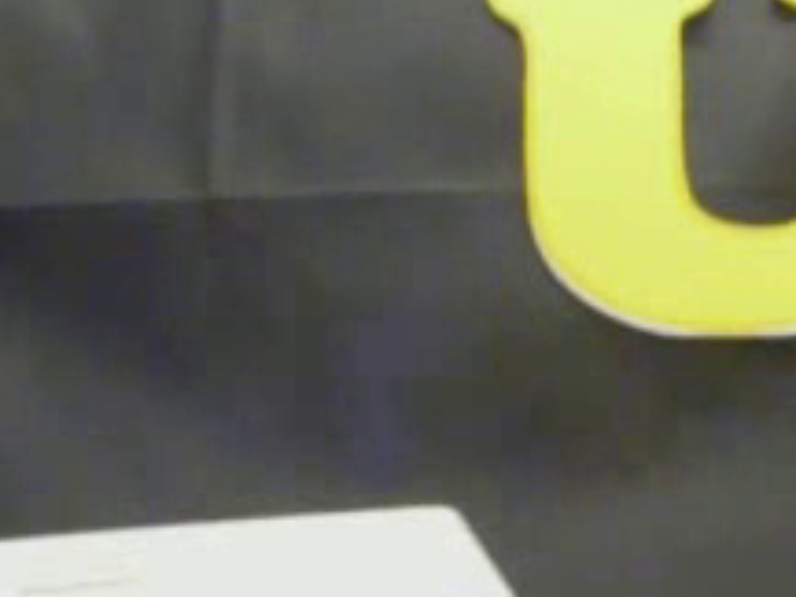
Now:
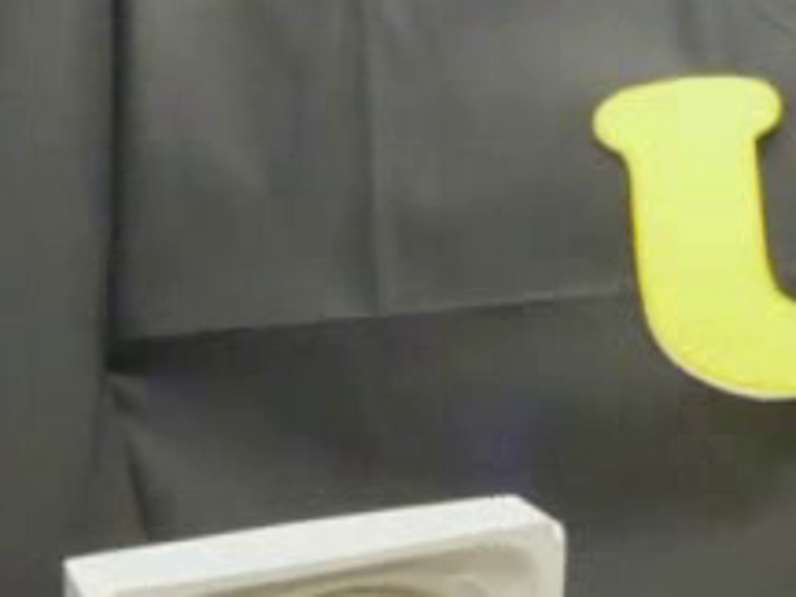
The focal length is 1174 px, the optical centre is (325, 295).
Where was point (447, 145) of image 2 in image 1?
[313, 6]
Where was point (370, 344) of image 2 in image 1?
[195, 237]
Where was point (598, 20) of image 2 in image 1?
out of view
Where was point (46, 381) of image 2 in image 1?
out of view
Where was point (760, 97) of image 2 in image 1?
out of view
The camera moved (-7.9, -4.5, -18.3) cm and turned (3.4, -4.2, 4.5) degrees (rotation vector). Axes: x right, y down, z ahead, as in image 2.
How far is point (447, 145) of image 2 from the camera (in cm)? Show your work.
In image 1: (313, 6)
Lens distortion: too large to triangulate
Estimated depth ≈ 112.8 cm
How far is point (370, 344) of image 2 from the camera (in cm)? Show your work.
In image 1: (195, 237)
Lens distortion: small
Without the rotation = (195, 237) rotated by (-3.4, 4.2, -4.5) degrees = (280, 314)
Shift in x = 280 − 370 = -90 px
Pixels from centre = 280 − 325 = -45 px
Depth = (focal length × move right − pixels from centre × move ahead) / shift = (1174 × (-7.9) − (-45) × (-18.3)) / (-90) = (-9274.6 − 823.5) / (-90) = -10098.1 / (-90) = 112.2 cm
